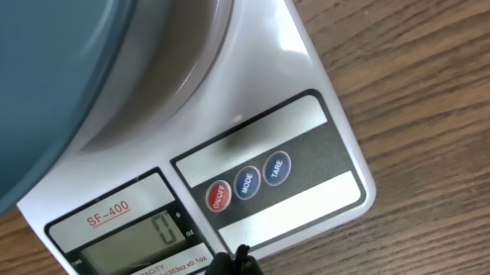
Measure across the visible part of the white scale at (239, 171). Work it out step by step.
Actual size: about 14.9 cm
Edges: (19, 208), (325, 73)
Apparent size = sqrt((325 - 19)^2 + (208 - 73)^2) = 334 px
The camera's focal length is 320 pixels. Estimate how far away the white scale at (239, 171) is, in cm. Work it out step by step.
Distance = focal length * actual size / apparent size = 320 * 14.9 / 334 = 14.3 cm
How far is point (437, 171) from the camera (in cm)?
14.7
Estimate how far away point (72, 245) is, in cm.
15.3
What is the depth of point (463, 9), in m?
0.132
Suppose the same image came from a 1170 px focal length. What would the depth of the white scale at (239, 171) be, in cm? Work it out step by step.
Distance = focal length * actual size / apparent size = 1170 * 14.9 / 334 = 52.2 cm
